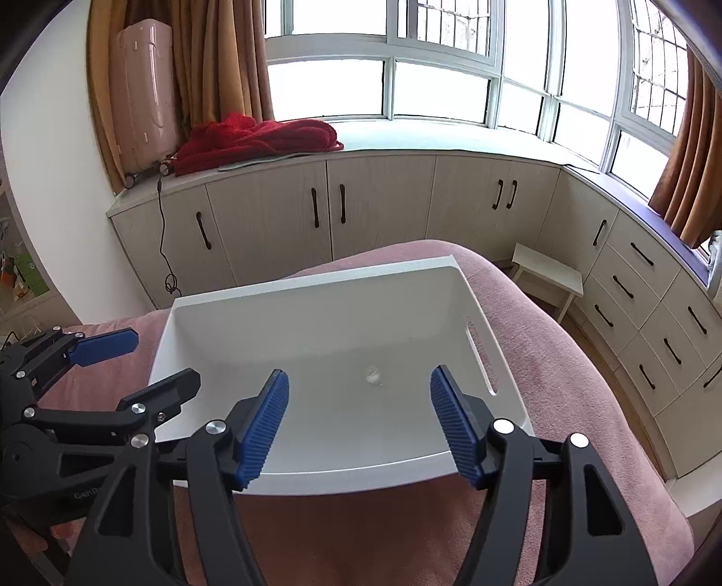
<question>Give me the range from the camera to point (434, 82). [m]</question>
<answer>Seen from the camera, point (434, 82) lies at a depth of 1.119 m.</answer>
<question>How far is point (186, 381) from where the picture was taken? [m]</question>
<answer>From the look of it, point (186, 381) is 0.122 m from the camera.</answer>
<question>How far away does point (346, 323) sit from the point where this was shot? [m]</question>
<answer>Point (346, 323) lies at roughly 0.279 m from the camera.</answer>
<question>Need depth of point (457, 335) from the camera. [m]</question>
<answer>Point (457, 335) has a depth from the camera of 0.264 m.</answer>
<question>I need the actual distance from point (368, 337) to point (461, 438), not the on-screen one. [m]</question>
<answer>Straight-line distance, point (368, 337) to point (461, 438): 0.220 m.</answer>
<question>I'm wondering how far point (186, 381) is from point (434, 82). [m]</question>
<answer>The 3D distance between point (434, 82) and point (186, 381) comes to 1.649 m.</answer>
